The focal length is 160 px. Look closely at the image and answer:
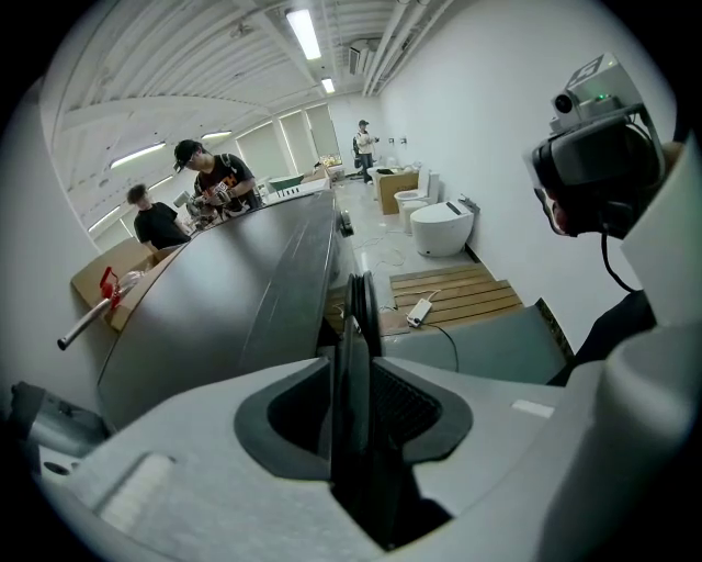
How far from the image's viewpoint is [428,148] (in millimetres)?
2017

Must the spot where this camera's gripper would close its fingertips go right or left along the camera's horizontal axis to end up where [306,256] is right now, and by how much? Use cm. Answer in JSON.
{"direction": "left", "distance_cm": 6.1}

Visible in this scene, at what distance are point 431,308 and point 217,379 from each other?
4.334 ft

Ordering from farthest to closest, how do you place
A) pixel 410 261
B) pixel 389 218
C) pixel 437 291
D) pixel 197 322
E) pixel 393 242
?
pixel 389 218 → pixel 393 242 → pixel 410 261 → pixel 437 291 → pixel 197 322

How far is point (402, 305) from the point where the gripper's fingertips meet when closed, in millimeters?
1264

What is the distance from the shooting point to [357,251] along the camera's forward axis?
2.15m

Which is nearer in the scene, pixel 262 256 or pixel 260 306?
pixel 260 306

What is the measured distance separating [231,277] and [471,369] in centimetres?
110.7

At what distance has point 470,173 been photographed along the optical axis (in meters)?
1.35

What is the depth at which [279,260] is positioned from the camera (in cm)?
20.9

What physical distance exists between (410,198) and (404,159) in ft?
6.07

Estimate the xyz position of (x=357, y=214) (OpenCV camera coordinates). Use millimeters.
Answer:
(137, -1178, 2936)

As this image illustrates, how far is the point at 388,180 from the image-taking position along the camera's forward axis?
232.3 cm

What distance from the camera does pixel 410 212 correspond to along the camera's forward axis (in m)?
2.04

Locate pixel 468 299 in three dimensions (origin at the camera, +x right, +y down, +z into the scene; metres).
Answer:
(0.966, 0.166, 1.174)

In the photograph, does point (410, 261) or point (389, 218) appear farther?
point (389, 218)

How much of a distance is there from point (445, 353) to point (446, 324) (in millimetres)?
289

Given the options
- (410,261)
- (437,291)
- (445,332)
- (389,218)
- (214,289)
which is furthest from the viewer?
(389,218)

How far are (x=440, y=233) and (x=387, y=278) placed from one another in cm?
71.7

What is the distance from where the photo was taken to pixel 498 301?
1072 millimetres

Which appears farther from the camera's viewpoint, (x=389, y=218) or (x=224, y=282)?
(x=389, y=218)

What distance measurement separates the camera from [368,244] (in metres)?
2.22

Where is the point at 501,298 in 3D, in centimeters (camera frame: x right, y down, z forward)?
(125.5, 16.0, 108.4)

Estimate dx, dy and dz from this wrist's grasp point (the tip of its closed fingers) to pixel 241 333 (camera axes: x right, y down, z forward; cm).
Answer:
(-11.0, -0.1, 2.8)

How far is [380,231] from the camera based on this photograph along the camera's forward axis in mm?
2399

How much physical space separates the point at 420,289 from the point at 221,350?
1462 millimetres

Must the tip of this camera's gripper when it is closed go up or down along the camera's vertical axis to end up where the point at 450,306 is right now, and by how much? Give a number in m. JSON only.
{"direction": "down", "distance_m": 0.166}
